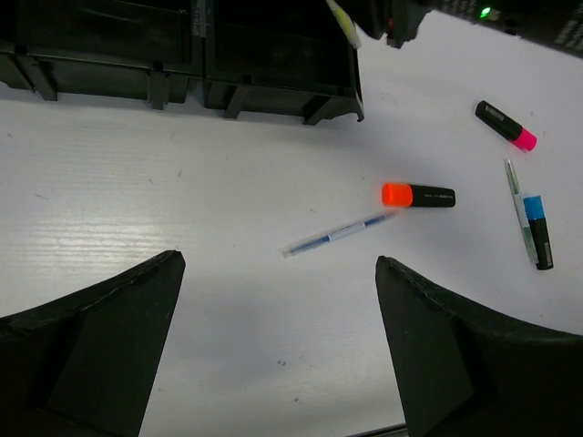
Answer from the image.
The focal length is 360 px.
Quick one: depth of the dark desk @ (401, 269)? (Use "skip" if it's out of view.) skip
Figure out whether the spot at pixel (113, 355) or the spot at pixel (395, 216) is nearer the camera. The spot at pixel (113, 355)
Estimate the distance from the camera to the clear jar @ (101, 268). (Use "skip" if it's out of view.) skip
